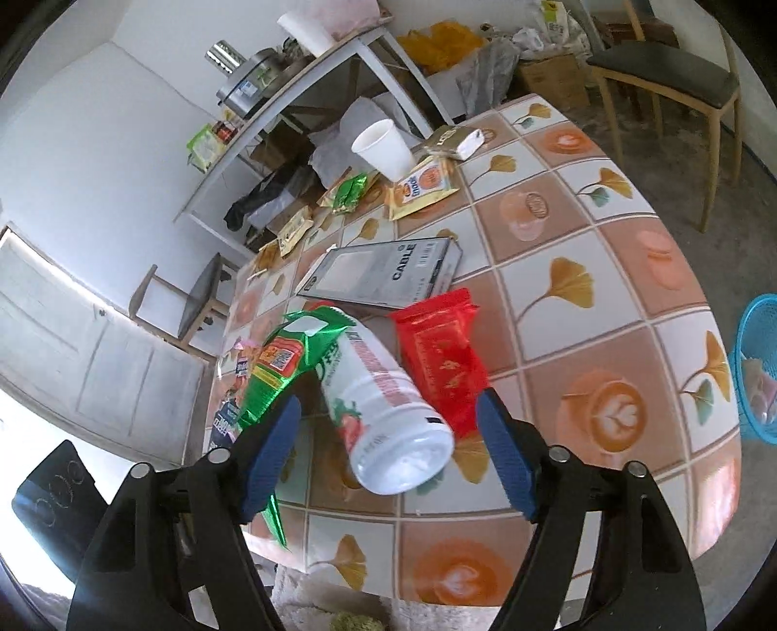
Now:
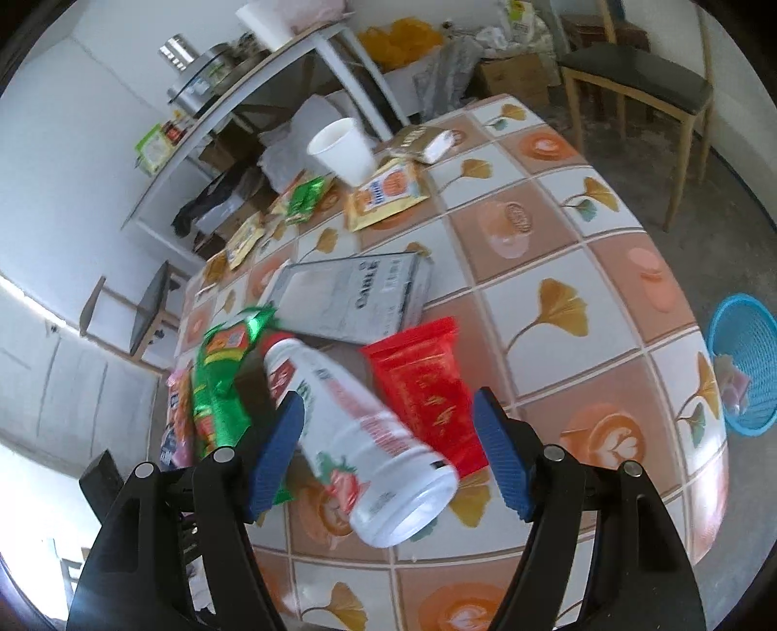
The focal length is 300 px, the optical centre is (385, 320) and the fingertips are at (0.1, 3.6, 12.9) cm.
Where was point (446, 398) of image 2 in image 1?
[459, 363]
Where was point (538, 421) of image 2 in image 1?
[541, 384]
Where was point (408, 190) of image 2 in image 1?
[441, 183]
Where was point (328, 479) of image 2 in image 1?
[339, 422]
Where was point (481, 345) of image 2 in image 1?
[495, 316]
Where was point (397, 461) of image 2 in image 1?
[397, 411]
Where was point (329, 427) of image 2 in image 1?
[348, 377]
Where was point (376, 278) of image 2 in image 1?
[411, 257]
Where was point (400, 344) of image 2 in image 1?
[423, 312]
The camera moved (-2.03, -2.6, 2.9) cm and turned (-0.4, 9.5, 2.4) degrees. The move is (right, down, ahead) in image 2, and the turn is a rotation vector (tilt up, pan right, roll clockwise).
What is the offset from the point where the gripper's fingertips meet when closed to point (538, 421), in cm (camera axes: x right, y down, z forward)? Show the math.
Same point in image 1: (541, 384)
Lens distortion: large, but it has little effect on this depth
Corrected for the turn = (541, 384) rotated by (0.4, -9.5, -2.4) degrees = (484, 372)
Parallax in x = 484 − 538 = -54 px
Pixels from centre = 484 − 385 = 99 px
Depth = (focal length × move right − pixels from centre × move ahead) ÷ parallax = (300 × (-2.03) − 99 × 2.9) ÷ (-54) = (-609 − 287.1) ÷ (-54) = -896.1 ÷ (-54) = 16.6 cm
Right of the camera ≈ 9.8 cm
Down from the camera ≈ 6.5 cm
Offset = (right, down, depth) − fingertips = (9.8, 6.5, 16.6) − (0.1, 3.6, 12.9) = (9.7, 2.9, 3.7) cm
Between the fingers? no
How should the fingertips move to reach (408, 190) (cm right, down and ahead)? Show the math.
Same point in image 1: (441, 183)
Lens distortion: too large to triangulate
Depth by eye ≈ 31.7 cm
Right of the camera ≈ 2.6 cm
Down from the camera ≈ -14.8 cm
Offset = (right, down, depth) − fingertips = (2.6, -14.8, 31.7) − (0.1, 3.6, 12.9) = (2.5, -18.4, 18.8) cm
Between the fingers? no
